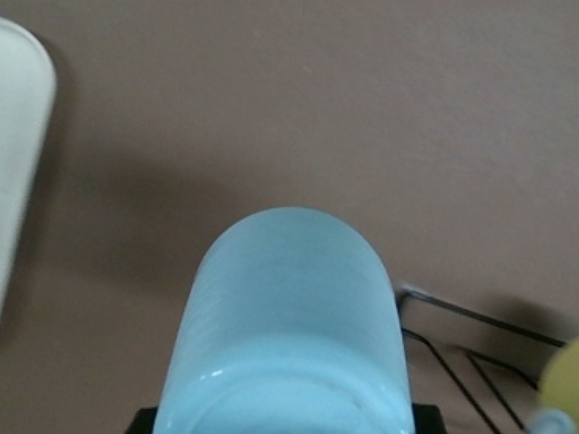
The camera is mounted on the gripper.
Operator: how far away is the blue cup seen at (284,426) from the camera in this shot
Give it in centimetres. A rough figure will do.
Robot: about 12 cm
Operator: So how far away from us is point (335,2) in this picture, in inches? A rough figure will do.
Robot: about 15 in
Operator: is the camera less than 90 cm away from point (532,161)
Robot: yes
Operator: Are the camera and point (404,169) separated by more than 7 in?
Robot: yes
